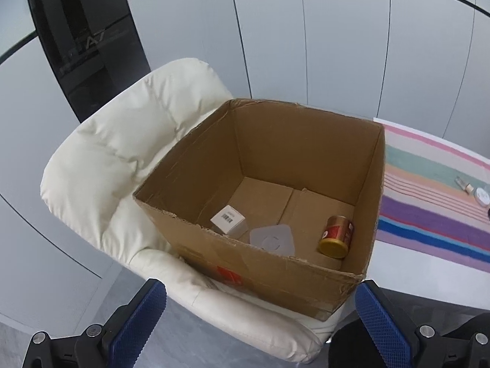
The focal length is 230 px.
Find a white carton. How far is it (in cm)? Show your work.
Pixel: (228, 219)
Edges: (220, 211), (242, 234)
Span in the image = sqrt((242 - 220)^2 + (234 - 211)^2) = 32 px
True span: about 6.4 cm
Distance = focal length * true span / span in the image = 230 * 6.4 / 32 = 46.0 cm
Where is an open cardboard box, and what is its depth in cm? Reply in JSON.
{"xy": [276, 278], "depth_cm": 26.3}
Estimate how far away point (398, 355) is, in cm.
6.1
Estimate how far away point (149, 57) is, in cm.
69.0
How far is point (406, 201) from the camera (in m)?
0.428
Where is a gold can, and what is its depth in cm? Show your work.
Pixel: (336, 235)
Edges: (329, 257), (345, 217)
Span in the image = sqrt((345 - 329)^2 + (257 - 217)^2) = 43 px
True span: about 8.0 cm
Distance = focal length * true span / span in the image = 230 * 8.0 / 43 = 42.8 cm
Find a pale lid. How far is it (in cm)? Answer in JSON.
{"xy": [272, 240], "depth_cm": 42.1}
